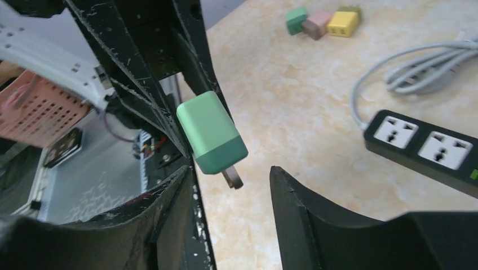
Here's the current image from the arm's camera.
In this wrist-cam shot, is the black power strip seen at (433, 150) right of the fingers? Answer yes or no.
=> yes
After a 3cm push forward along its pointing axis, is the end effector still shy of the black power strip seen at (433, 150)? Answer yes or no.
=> yes
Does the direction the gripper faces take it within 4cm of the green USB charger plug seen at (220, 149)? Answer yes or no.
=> yes
